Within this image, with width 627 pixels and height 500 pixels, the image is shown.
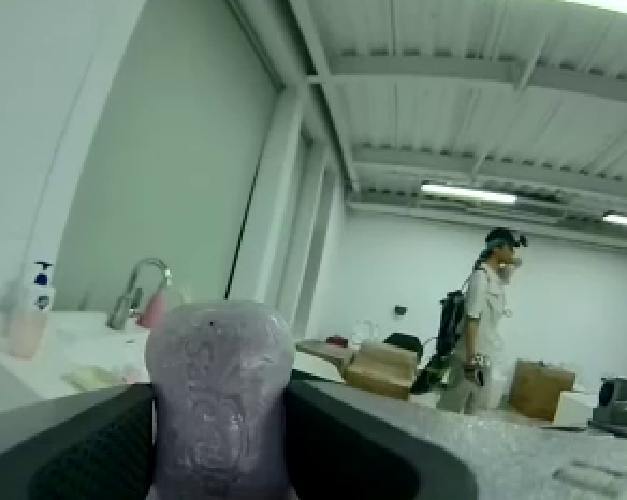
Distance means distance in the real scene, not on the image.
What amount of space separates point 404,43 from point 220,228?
1.986 metres

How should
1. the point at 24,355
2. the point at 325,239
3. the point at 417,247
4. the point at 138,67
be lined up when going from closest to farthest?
the point at 24,355, the point at 138,67, the point at 325,239, the point at 417,247

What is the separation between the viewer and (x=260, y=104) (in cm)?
224.3

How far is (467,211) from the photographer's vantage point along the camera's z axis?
4985mm

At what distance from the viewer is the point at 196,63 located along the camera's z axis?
1.379 meters

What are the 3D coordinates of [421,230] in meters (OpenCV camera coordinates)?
(1.726, -0.289, 5.266)

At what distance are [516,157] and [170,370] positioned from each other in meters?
4.526

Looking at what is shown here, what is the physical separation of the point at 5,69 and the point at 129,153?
0.628 meters

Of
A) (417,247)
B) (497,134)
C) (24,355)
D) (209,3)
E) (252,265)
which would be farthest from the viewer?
(417,247)

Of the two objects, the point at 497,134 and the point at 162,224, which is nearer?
the point at 162,224

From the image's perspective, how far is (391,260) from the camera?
524.8 centimetres

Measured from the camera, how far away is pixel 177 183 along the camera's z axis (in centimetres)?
141.5

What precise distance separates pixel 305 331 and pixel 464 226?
309.8 cm

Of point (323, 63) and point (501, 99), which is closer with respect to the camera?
point (323, 63)

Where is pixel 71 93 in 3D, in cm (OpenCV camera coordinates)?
(-61.7, -41.5, 63.3)

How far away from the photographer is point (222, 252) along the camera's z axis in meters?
2.036

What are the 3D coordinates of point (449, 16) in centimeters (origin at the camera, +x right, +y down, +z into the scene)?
(101.9, -154.2, 192.3)

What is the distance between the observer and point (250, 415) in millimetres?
102

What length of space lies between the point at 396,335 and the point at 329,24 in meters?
3.121

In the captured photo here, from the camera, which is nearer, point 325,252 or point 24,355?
point 24,355

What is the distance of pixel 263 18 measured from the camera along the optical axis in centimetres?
174.7

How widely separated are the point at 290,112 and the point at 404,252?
3.398 metres

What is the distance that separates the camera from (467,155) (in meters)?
3.921
